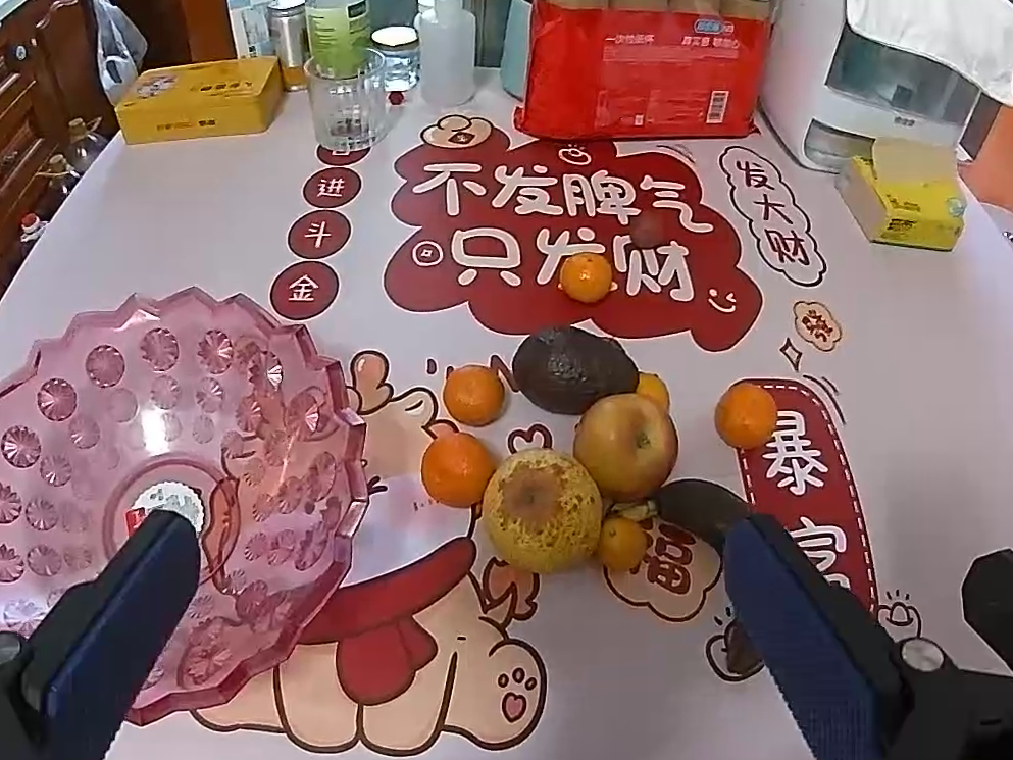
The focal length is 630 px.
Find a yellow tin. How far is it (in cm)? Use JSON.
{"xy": [198, 97], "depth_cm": 62.4}
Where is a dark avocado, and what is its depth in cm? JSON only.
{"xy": [572, 369], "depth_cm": 40.1}
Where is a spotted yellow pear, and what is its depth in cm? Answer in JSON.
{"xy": [542, 510], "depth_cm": 33.0}
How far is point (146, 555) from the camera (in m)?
0.093
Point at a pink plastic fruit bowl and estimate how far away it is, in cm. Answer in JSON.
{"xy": [132, 444], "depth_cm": 39.4}
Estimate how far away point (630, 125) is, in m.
0.639
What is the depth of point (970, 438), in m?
0.415
